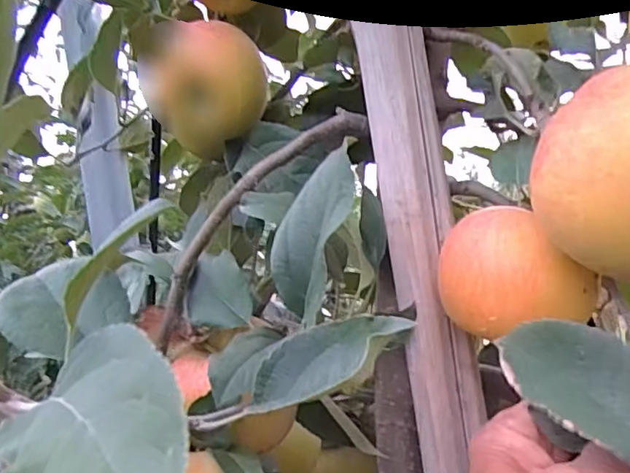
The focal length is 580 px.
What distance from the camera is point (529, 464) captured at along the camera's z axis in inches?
9.00

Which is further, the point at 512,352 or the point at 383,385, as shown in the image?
the point at 383,385

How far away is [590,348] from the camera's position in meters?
0.226

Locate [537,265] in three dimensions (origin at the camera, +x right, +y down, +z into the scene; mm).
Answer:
(95, 12, 250)

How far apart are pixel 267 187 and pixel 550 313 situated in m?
0.178

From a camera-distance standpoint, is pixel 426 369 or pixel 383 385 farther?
pixel 383 385

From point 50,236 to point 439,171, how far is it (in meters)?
0.824

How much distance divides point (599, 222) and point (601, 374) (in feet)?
0.196

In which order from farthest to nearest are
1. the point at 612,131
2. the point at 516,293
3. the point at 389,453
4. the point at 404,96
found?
the point at 389,453
the point at 404,96
the point at 516,293
the point at 612,131

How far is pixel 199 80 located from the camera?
1.143 feet

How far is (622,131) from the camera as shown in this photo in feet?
0.662

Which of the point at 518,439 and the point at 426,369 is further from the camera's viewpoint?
the point at 426,369

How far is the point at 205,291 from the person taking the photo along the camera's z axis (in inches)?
13.11

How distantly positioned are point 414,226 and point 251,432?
0.137 metres

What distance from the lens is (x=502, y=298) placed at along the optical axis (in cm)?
25.3

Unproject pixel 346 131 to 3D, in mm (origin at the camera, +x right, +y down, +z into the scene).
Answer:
(19, -62, 345)

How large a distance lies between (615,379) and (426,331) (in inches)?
4.08

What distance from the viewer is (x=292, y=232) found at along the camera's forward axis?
0.267m

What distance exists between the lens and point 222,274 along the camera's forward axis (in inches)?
13.02

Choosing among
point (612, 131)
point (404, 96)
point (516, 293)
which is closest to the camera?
point (612, 131)

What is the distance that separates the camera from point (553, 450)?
242 mm

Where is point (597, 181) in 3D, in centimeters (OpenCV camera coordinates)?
(10.0, -2.0, 20.7)

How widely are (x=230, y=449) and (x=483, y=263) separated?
0.156 meters
